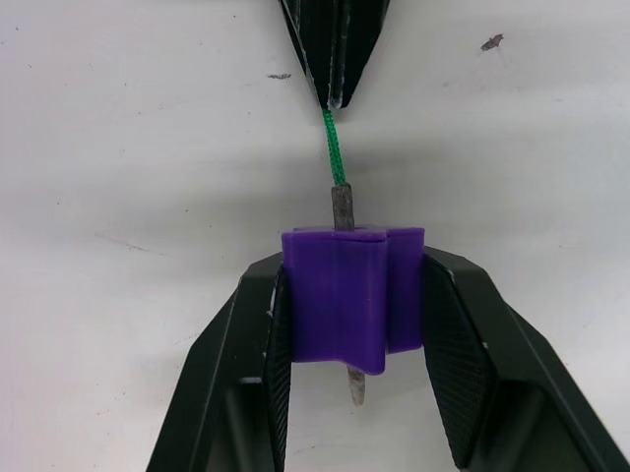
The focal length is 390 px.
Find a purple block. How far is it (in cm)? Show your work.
Position in the image: (355, 280)
Opposite edges: (353, 231), (353, 366)
Span in the image = 366 - 231 = 135 px
Actual span ~ 2.9 cm
Depth = focal length * actual span / span in the image = 390 * 2.9 / 135 = 8.4 cm
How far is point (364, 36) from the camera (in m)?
0.092
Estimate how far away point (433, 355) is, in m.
0.081
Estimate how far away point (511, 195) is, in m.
0.113
